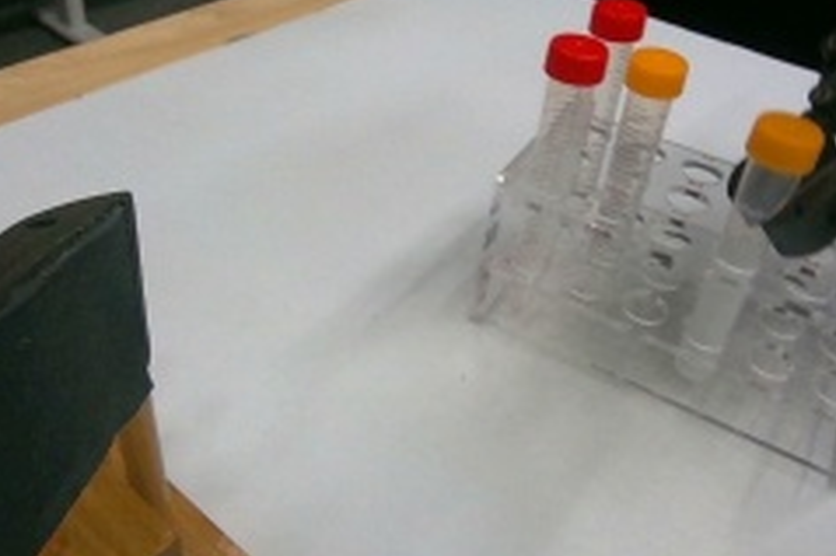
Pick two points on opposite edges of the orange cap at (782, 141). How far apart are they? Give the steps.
Physical span ≈ 1.9 cm
Opposite edges: (752, 131), (815, 152)
Apparent span = √((815 − 752)² + (152 − 131)²) = 66 px
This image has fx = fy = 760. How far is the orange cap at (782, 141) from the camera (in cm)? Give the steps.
Depth = focal length × physical span / apparent span = 760 × 1.9 / 66 = 21.9 cm
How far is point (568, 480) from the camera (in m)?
0.265
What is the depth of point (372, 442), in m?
0.269
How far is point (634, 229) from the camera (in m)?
0.275
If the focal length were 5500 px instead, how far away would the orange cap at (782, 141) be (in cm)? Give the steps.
Depth = focal length × physical span / apparent span = 5500 × 1.9 / 66 = 158.3 cm
